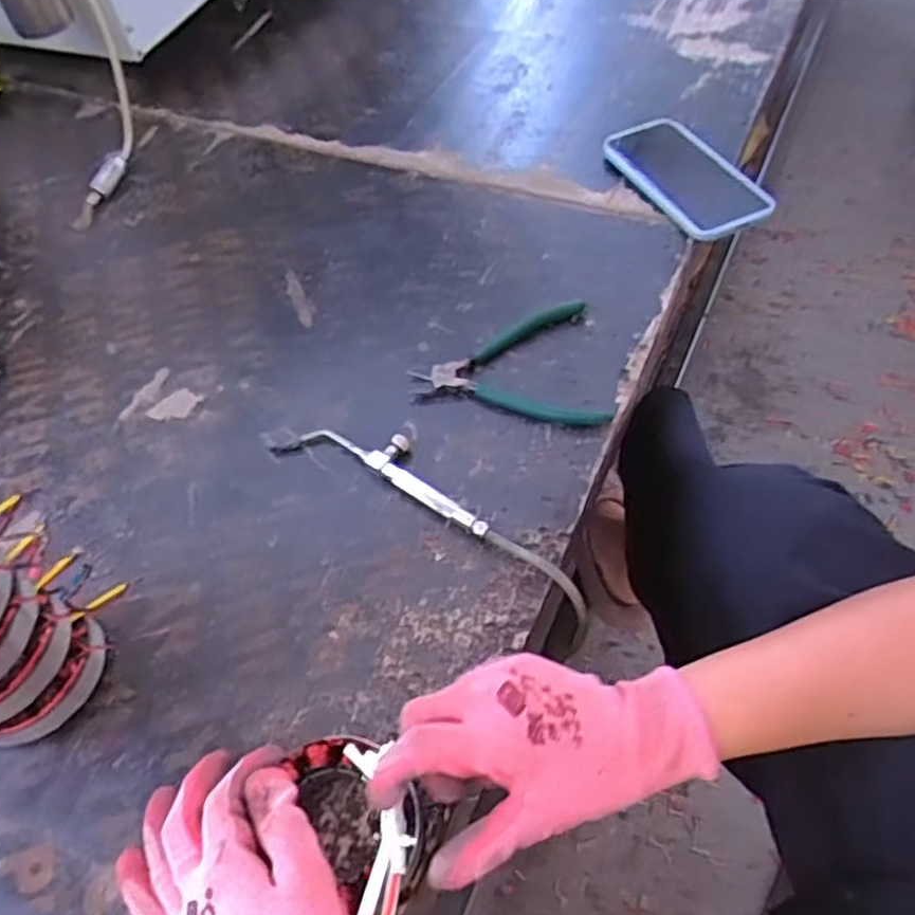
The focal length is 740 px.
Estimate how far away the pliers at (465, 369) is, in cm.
57.5
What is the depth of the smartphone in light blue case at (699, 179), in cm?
67.2
